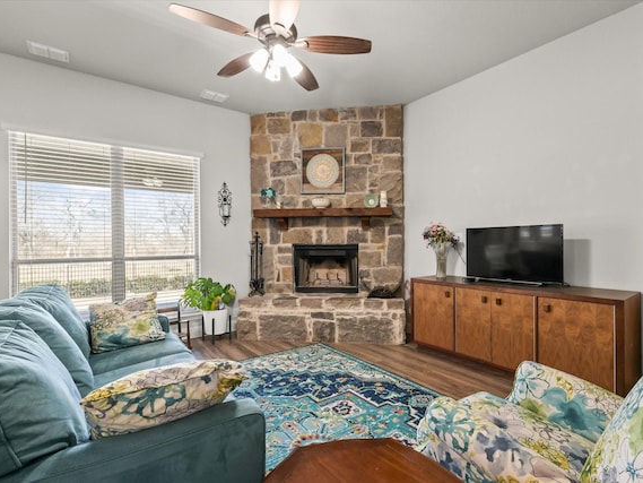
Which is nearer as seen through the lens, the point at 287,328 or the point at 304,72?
the point at 304,72

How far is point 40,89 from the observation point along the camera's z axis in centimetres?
350

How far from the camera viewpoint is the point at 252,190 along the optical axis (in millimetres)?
4858

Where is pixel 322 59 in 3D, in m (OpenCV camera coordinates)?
(0.02, -1.76, 3.32)

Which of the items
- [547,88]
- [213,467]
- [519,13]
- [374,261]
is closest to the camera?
[213,467]

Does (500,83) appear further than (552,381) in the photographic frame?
Yes

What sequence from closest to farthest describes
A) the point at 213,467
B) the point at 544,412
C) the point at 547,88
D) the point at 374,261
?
1. the point at 213,467
2. the point at 544,412
3. the point at 547,88
4. the point at 374,261

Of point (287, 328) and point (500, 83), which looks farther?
point (287, 328)

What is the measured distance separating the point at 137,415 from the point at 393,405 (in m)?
1.90

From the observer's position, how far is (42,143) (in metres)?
3.56

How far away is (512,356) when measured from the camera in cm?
287

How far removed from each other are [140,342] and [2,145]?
2.42 metres

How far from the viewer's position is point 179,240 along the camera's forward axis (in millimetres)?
4391

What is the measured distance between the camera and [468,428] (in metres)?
1.09

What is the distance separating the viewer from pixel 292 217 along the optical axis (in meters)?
4.71

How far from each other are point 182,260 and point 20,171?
1758 mm

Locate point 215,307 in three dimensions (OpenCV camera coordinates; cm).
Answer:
(-129, 80, 424)

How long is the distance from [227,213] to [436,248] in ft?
9.00

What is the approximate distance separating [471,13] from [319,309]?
3281 mm

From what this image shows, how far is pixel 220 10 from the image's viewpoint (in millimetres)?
2652

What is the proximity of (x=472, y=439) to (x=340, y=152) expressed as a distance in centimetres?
400

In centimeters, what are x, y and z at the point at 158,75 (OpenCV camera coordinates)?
(-172, -177, 373)

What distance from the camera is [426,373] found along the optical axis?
307cm
